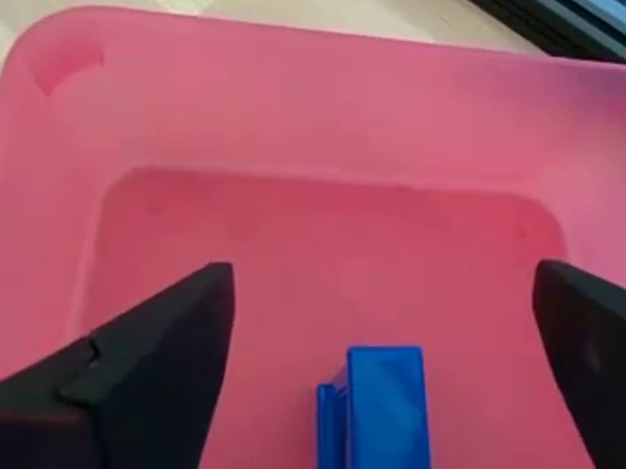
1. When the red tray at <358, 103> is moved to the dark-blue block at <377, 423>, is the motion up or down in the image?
down
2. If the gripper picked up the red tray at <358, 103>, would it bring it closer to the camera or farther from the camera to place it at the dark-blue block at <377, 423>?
closer
